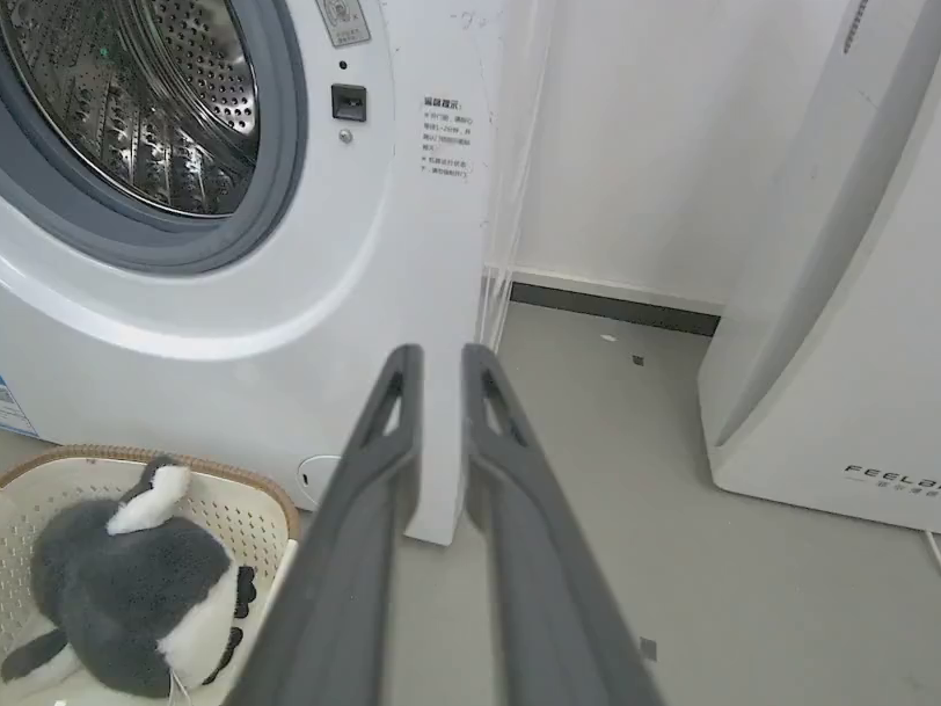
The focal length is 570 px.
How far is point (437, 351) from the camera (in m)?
0.443
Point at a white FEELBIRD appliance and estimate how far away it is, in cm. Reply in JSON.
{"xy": [940, 364], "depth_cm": 50.8}
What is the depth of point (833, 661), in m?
0.558
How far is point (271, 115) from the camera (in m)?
0.377
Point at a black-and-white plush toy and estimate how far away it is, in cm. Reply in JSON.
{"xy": [141, 587], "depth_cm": 47.1}
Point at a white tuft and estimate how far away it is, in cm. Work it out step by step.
Position in the image: (147, 509)
Opposite edges: (124, 532), (188, 468)
Apparent span = √((188 - 124)² + (532 - 468)²) = 91 px
Real span ≈ 7.8 cm
Distance = focal length × real span / apparent span = 570 × 7.8 / 91 = 48.9 cm
